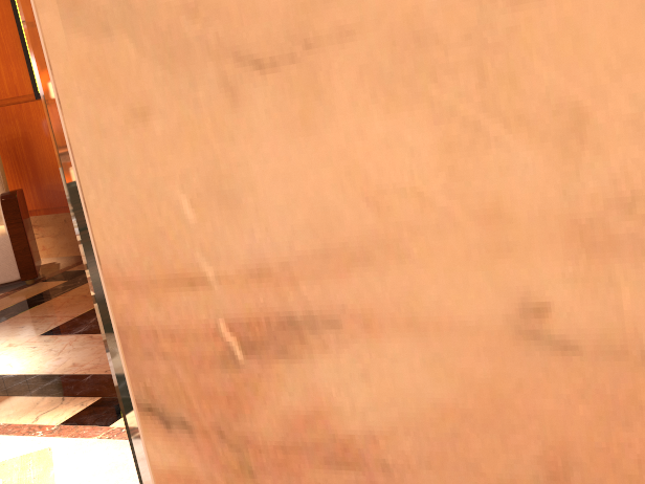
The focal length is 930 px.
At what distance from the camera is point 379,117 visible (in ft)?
0.79

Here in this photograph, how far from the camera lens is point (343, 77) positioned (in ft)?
0.79

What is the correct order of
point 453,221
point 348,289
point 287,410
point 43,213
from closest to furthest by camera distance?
1. point 453,221
2. point 348,289
3. point 287,410
4. point 43,213

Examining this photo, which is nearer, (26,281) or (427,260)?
(427,260)

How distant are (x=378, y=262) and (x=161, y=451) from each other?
0.11 m

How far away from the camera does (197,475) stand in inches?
12.0

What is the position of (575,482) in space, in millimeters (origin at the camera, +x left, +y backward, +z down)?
(-67, -243, 64)

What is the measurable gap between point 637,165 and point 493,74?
1.6 inches

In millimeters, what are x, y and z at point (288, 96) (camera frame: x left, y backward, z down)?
(9, -251, -39)

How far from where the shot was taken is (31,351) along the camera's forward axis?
14.6 ft

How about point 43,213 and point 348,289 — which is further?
point 43,213

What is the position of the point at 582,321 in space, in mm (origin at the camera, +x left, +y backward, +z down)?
(-66, -231, 20)

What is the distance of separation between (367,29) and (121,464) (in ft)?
9.43

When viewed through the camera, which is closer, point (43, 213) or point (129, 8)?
point (129, 8)

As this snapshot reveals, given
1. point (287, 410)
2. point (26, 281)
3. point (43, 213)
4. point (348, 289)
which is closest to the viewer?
point (348, 289)

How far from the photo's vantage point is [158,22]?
26 centimetres

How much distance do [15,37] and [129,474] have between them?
14.5 feet

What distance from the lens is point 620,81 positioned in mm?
211

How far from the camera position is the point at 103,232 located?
11.5 inches

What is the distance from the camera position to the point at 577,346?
9.2 inches

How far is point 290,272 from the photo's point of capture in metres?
0.27

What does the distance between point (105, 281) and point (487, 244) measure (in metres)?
0.13

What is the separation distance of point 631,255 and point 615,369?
30mm
